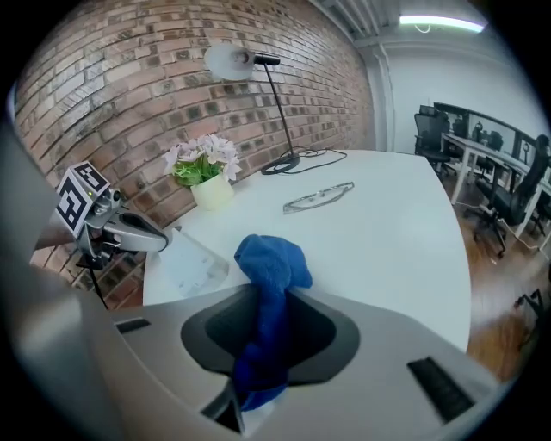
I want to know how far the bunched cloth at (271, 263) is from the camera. approx. 10.2cm
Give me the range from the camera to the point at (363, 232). approx. 14.5cm
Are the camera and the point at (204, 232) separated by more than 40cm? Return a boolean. false
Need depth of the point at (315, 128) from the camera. approx. 74.2cm
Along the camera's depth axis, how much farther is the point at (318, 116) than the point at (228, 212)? approx. 44.1cm
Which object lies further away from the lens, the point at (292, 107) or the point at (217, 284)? the point at (292, 107)
